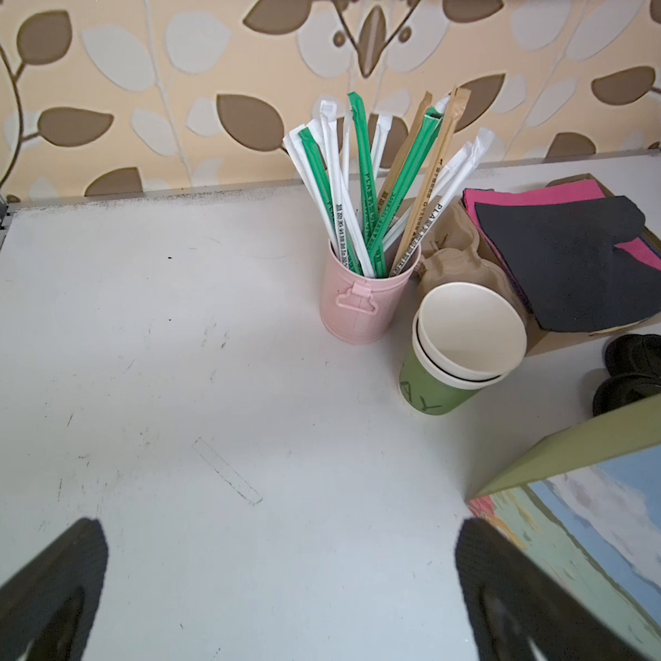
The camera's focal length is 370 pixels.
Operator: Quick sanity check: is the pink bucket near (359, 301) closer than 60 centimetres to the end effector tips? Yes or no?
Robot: yes
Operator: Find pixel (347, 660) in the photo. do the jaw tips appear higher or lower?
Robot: higher
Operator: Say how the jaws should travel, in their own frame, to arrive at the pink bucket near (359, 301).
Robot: right 8.4 centimetres, down 6.0 centimetres, forward 29.6 centimetres
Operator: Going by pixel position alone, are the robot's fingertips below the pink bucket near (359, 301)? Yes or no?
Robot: yes
